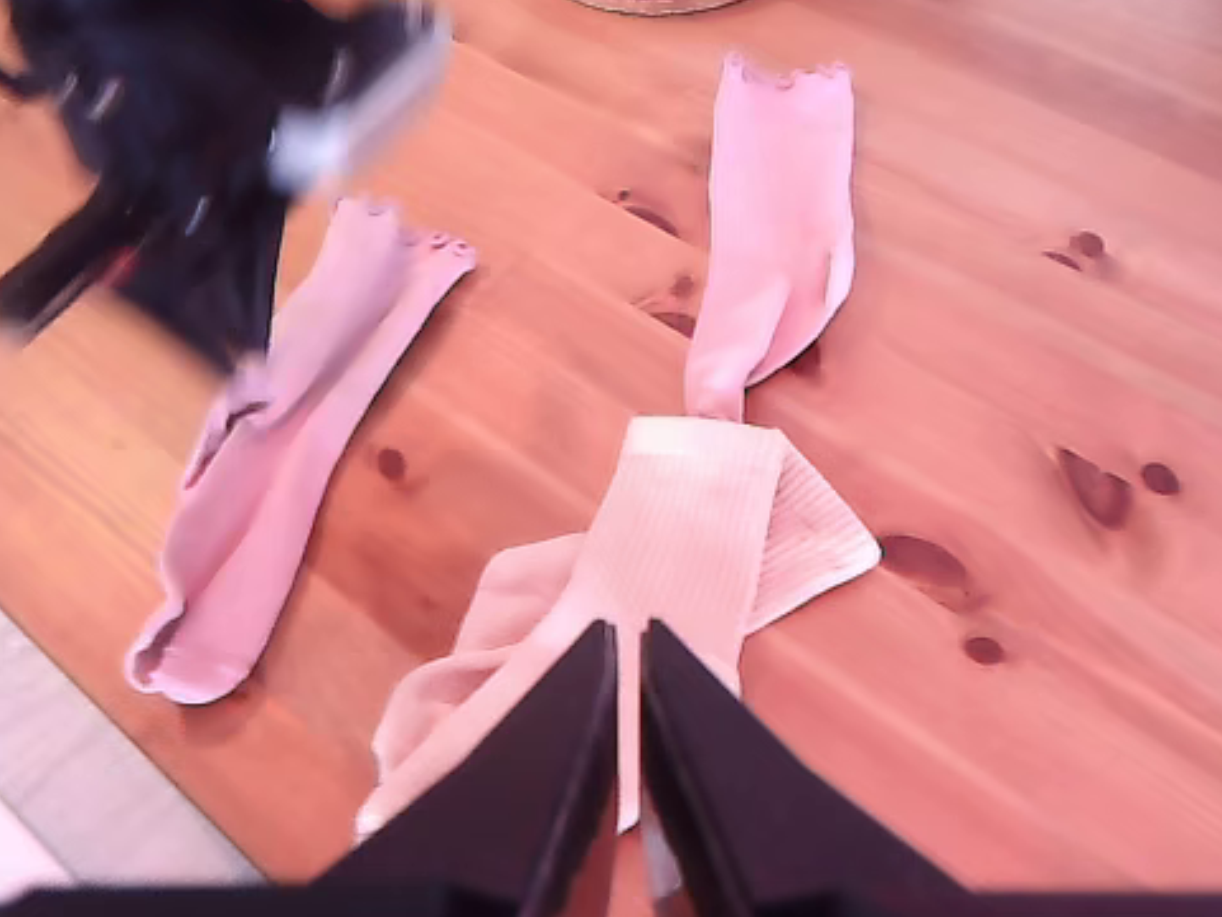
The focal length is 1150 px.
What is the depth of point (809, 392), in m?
0.495
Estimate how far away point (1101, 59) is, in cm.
61.6
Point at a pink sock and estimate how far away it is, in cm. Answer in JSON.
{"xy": [290, 410], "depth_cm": 49.6}
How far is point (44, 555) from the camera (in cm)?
46.6
